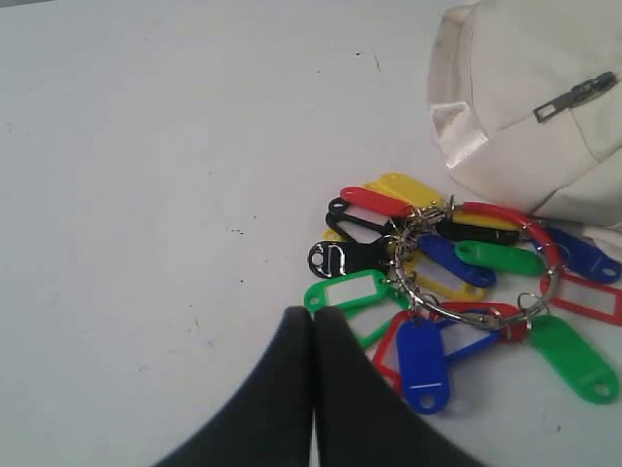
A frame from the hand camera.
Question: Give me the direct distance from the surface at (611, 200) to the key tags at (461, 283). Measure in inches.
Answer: 3.2 in.

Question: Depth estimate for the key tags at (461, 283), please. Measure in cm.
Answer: 27.8 cm.

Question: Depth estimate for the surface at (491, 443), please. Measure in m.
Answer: 0.221 m.

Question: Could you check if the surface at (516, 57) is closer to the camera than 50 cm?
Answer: Yes.

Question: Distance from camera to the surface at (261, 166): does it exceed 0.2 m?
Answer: Yes.

